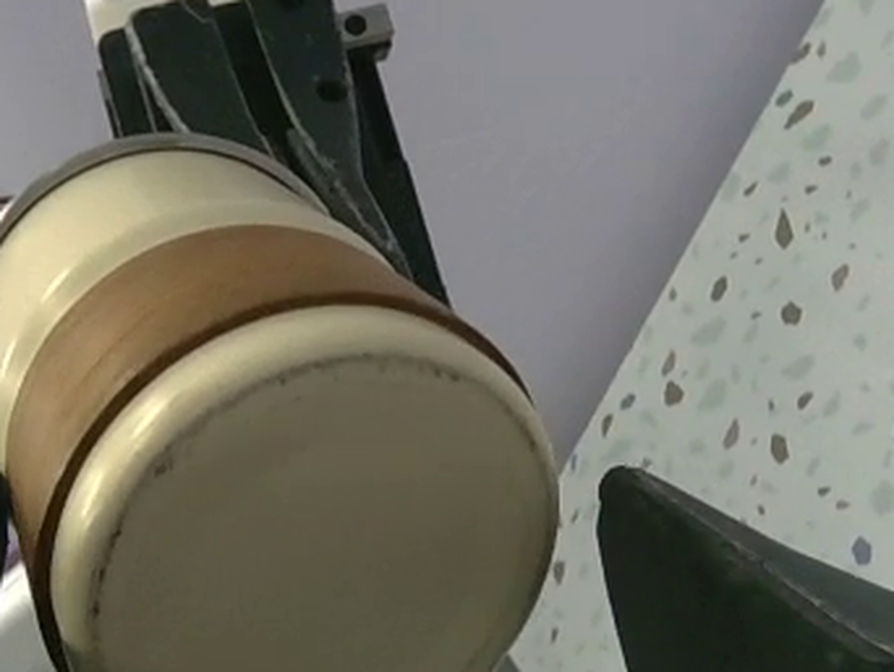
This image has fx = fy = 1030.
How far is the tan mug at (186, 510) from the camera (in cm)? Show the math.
True size ≈ 6.3 cm
Opposite edges: (56, 666), (390, 267)
Size in pixels = sqrt((390 - 56)^2 + (666 - 267)^2) = 520 px
Depth = focal length * true size / size in pixels = 1030 * 6.3 / 520 = 12.5 cm
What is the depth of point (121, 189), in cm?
15.7
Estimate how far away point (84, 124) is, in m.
0.689
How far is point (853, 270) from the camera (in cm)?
63.1
